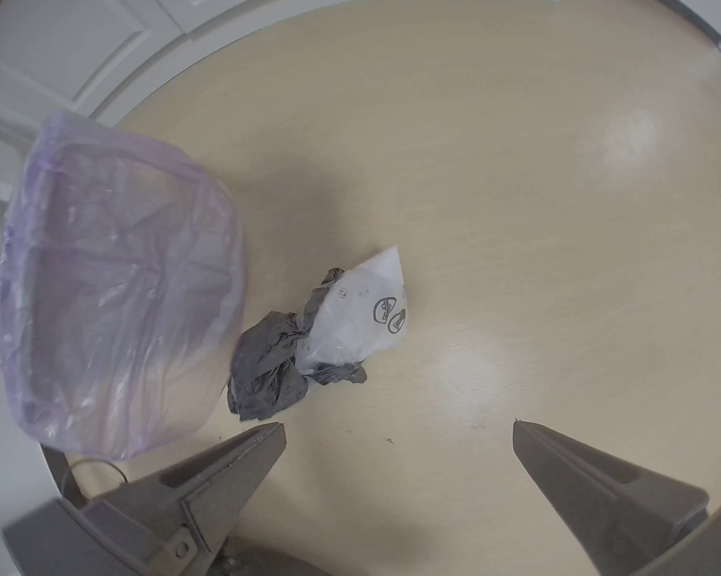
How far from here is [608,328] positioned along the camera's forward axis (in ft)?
0.68

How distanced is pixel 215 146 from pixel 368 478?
0.52m

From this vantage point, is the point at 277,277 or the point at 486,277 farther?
the point at 277,277

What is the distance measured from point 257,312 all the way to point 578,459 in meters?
0.31

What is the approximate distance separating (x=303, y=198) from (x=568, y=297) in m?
0.34

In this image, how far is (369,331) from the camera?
0.20 metres

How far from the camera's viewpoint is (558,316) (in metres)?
0.23

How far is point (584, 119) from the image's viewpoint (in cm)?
23.3

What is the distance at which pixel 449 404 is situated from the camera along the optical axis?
0.790 feet

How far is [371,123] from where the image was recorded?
28.8cm

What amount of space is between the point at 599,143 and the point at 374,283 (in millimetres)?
385

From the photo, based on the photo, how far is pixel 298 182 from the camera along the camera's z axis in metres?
0.30

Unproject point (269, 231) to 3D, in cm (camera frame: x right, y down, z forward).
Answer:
(-11.3, -7.0, 30.1)

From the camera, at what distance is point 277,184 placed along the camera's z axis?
1.003 feet

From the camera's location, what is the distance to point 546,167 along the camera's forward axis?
240mm

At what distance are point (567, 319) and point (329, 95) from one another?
0.43 metres

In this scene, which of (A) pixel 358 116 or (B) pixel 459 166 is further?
(A) pixel 358 116

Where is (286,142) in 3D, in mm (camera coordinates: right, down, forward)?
(-104, -197, 310)

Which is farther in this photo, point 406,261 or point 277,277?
point 277,277

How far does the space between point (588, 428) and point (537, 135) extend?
0.39 metres

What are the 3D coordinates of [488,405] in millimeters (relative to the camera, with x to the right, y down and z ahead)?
(139, 129, 232)
